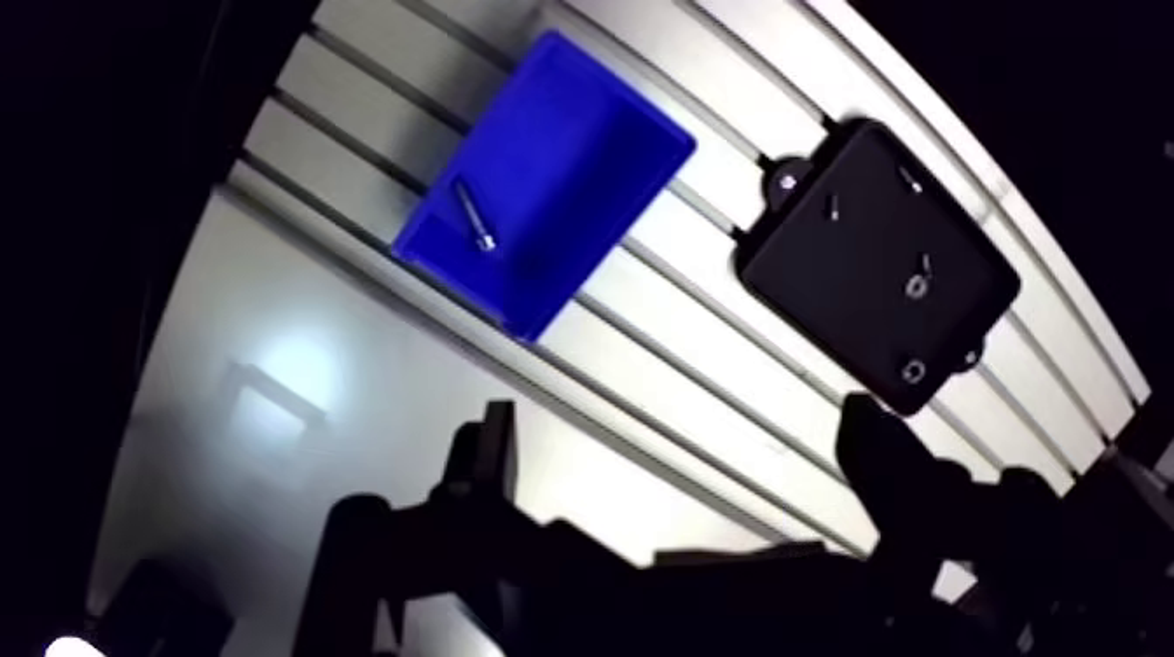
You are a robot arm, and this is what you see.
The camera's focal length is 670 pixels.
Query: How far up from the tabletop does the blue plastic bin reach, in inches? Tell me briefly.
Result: It stands 2.4 inches high.
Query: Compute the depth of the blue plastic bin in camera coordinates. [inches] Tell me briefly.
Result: It's about 16.4 inches away.
